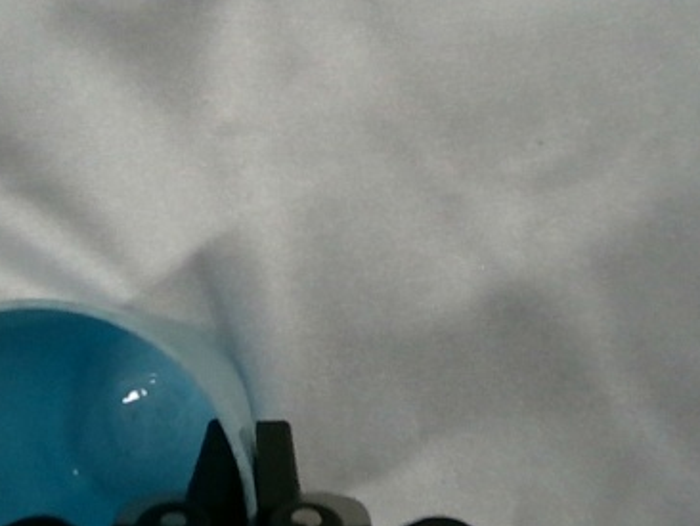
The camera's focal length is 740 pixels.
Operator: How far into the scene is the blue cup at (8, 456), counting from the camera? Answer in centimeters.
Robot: Somewhere near 17.8 centimeters.
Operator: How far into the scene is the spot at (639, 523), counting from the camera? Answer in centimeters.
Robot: Somewhere near 21.0 centimeters.
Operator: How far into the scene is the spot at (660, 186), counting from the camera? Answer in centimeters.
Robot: Somewhere near 21.3 centimeters.
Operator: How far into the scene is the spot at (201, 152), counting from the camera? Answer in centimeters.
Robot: Somewhere near 20.6 centimeters.
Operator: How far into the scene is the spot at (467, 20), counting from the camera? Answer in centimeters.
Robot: Somewhere near 21.0 centimeters.
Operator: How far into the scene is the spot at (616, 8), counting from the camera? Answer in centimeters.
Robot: Somewhere near 21.2 centimeters.
